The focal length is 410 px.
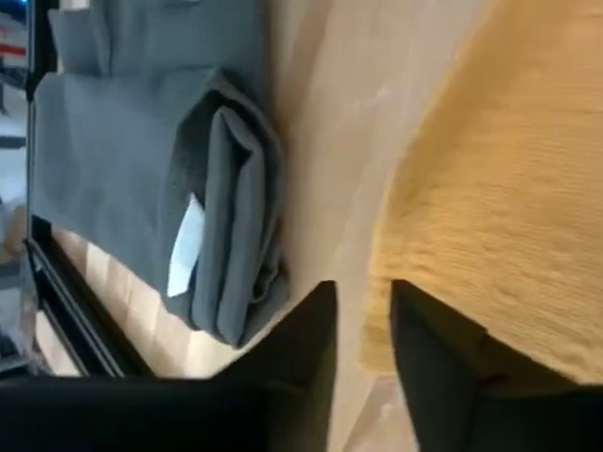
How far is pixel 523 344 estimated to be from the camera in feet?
0.440

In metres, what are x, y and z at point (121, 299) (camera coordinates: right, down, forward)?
(-0.158, 0.064, 0.359)

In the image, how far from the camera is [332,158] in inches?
7.36

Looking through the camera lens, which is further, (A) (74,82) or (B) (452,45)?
(A) (74,82)

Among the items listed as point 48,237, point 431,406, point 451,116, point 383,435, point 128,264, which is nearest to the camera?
point 431,406

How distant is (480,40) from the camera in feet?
0.451

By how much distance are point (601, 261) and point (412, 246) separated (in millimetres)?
60

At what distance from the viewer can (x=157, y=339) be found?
12.74 inches

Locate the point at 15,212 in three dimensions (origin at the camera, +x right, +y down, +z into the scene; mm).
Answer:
(-1150, -53, 1658)

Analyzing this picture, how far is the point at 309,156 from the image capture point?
0.642 feet

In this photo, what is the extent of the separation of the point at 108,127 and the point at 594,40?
252mm

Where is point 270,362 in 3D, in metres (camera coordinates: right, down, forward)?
(-0.005, 0.021, 0.063)

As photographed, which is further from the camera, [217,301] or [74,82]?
[74,82]

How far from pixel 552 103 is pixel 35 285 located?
0.510 meters

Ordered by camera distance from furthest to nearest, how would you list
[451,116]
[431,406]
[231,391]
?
[451,116], [431,406], [231,391]

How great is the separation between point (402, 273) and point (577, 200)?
0.215ft

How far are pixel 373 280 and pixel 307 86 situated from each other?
0.313 feet

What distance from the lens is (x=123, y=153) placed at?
0.807 feet

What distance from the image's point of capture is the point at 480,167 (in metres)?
0.136

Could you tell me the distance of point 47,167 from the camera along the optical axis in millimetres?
324

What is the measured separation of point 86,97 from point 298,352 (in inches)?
11.16

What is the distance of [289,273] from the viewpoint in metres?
0.214

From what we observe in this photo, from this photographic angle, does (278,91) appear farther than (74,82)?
No
